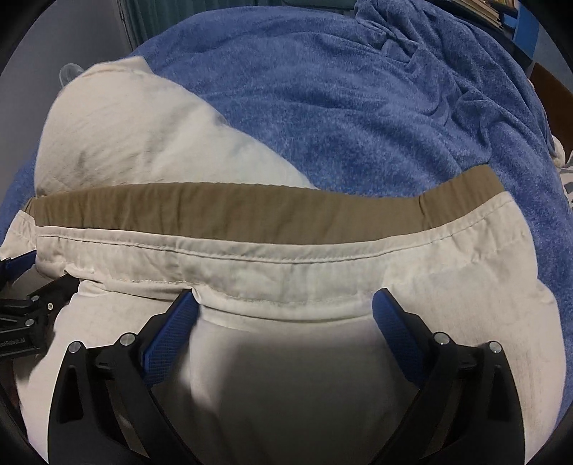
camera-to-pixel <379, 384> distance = 84 mm
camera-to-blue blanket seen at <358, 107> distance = 196 mm
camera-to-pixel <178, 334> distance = 85 mm
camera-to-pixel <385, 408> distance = 75 mm
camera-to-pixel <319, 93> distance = 208 mm
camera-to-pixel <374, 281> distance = 112 mm
